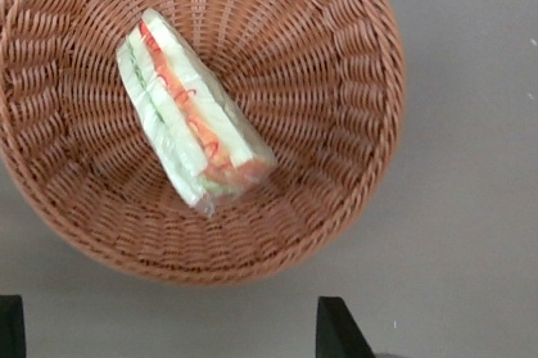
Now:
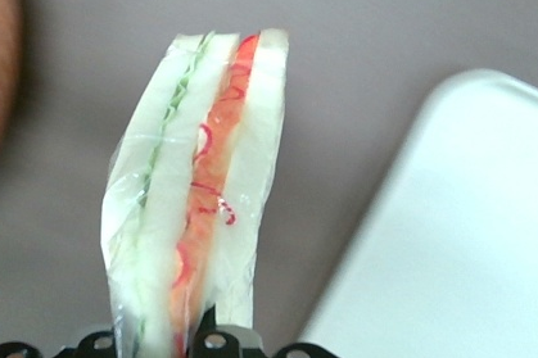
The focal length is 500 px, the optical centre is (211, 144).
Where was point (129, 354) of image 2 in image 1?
on the gripper
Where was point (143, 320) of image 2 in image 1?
moved
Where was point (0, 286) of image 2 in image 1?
[383, 228]
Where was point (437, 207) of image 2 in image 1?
out of view
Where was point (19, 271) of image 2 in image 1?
[395, 211]
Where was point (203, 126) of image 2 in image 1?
moved
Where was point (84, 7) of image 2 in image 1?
out of view
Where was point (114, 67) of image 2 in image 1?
[435, 33]
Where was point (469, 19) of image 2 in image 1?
out of view
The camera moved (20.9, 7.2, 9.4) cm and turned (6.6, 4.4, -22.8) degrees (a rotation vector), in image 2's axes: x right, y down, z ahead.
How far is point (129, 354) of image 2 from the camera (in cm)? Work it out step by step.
In image 1: it moves with the camera, so can't triangulate
Depth: about 11.8 cm
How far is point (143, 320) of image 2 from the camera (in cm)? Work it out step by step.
In image 1: it moved, so can't triangulate
Depth: about 12.3 cm
